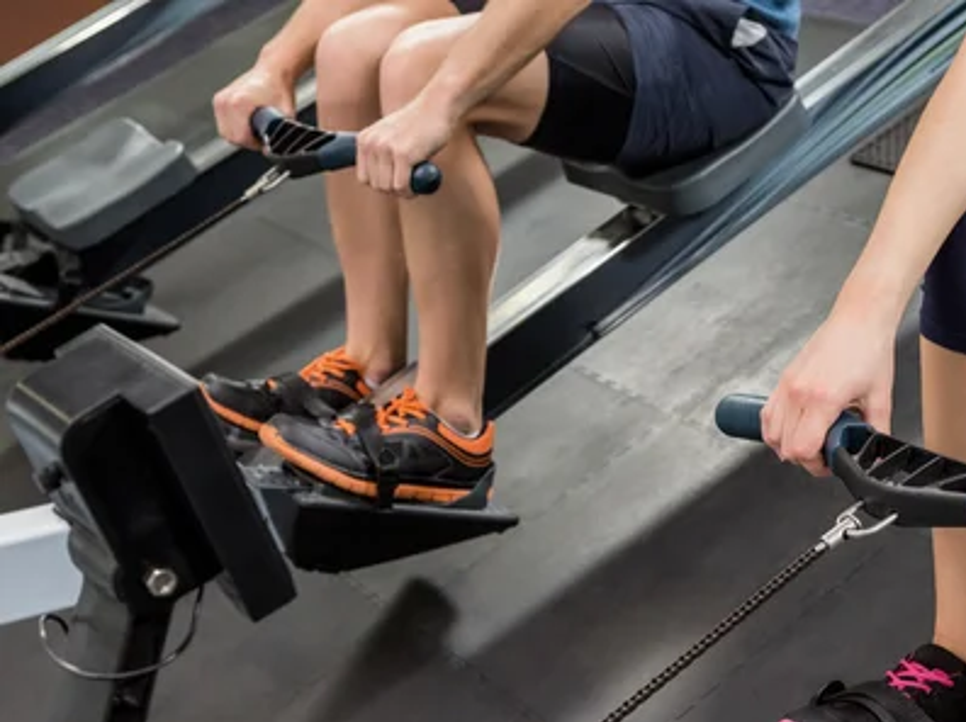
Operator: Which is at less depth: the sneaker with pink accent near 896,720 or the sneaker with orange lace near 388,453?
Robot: sneaker with pink accent
